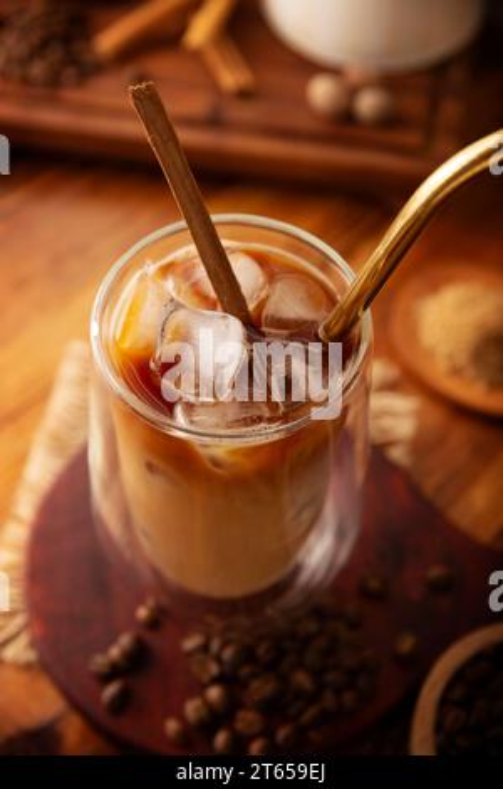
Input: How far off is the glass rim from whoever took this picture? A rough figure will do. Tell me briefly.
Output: The glass rim sits about 0.51 m away.
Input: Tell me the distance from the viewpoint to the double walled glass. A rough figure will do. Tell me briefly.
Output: About 0.53 m from the camera.
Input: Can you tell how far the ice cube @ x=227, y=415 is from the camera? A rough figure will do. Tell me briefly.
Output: Looks like 0.51 m.
